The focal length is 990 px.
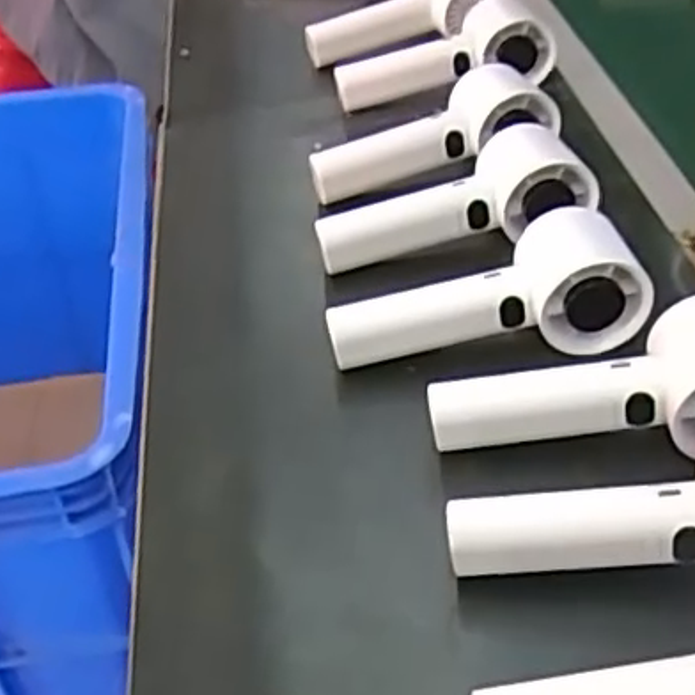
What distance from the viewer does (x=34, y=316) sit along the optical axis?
40.97 inches

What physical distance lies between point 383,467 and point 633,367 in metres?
0.121

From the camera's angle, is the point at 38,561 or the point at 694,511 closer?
the point at 694,511

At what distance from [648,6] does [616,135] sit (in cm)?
41.2

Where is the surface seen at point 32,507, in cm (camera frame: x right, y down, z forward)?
(-17.4, 8.9, 55.5)

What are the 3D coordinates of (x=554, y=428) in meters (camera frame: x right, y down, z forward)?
(0.093, 0.036, 0.446)

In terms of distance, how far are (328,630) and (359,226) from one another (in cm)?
25.1

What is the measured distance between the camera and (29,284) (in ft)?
3.304

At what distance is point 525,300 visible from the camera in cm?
49.6

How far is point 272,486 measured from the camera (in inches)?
17.86

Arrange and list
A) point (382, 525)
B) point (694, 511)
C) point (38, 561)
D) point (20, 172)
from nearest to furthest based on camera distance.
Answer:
point (694, 511) < point (382, 525) < point (38, 561) < point (20, 172)

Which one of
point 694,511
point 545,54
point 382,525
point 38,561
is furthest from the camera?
point 545,54

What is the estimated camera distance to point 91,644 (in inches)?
26.01

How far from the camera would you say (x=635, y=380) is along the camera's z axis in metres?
0.433

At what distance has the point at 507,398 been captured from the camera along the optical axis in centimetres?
44.5

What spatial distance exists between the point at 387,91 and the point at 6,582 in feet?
1.420

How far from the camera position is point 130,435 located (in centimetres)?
57.3

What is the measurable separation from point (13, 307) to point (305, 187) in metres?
0.477

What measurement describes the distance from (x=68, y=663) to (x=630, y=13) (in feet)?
2.786

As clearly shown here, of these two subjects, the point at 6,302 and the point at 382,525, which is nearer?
the point at 382,525

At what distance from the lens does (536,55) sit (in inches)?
28.49

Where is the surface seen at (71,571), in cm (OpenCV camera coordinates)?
(-17.4, 14.1, 63.4)

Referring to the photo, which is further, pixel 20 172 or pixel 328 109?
pixel 20 172
